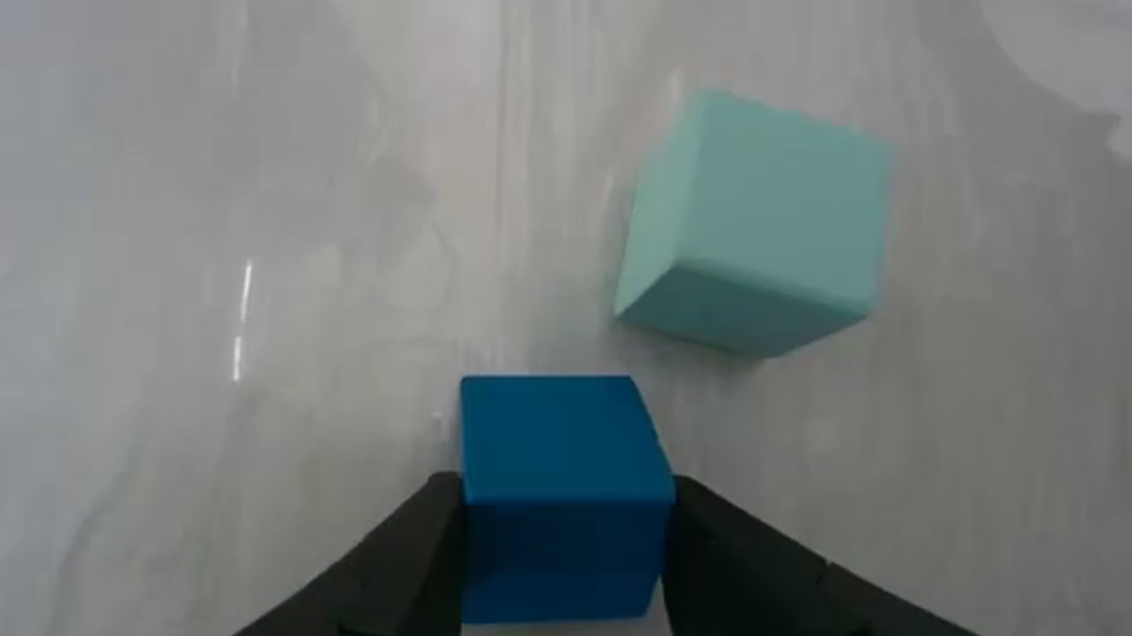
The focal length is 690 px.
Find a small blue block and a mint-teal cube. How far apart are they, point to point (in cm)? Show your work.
Small blue block: pixel (559, 445), depth: about 9.7 cm
Mint-teal cube: pixel (749, 226), depth: about 8.9 cm
Gap in the image plane: about 3.8 cm
Depth gap = 9.7 - 8.9 = 0.8 cm
Straight-line distance = sqrt(gap in the image plane^2 + depth gap^2) = sqrt(3.8^2 + 0.8^2) = 3.9 cm
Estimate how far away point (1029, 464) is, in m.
0.123
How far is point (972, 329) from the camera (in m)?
0.126
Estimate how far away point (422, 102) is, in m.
0.117
